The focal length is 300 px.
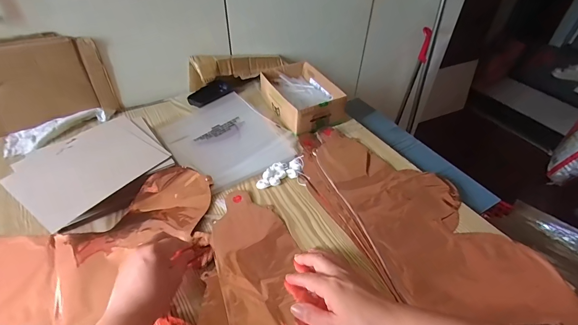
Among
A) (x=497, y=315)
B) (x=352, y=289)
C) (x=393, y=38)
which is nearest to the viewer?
(x=352, y=289)

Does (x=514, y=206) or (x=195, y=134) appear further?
(x=514, y=206)

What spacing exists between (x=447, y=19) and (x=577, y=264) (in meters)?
0.896

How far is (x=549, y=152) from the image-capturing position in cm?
194.9

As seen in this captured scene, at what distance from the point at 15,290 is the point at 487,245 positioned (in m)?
0.666

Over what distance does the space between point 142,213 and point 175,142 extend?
181mm

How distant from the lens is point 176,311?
0.389 meters

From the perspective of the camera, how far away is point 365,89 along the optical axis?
1.422 m

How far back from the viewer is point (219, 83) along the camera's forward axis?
789 mm

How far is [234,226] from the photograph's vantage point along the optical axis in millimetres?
479

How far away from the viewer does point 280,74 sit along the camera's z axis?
745mm

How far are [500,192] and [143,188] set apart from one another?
8.514 ft

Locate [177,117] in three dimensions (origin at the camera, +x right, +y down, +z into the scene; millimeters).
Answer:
(-255, -103, 698)

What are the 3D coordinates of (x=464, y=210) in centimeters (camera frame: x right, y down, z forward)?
(29.9, 8.1, 51.8)

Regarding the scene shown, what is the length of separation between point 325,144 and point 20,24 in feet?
1.957

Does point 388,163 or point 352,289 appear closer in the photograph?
point 352,289

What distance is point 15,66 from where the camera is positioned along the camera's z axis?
1.883ft

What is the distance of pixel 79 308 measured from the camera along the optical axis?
0.388 m

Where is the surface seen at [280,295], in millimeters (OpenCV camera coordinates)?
(-11, 175, 401)

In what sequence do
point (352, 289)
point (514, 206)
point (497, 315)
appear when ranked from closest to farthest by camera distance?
1. point (352, 289)
2. point (497, 315)
3. point (514, 206)

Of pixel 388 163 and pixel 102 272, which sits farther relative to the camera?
pixel 388 163

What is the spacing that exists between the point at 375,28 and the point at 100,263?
4.239ft

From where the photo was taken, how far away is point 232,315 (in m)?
0.381
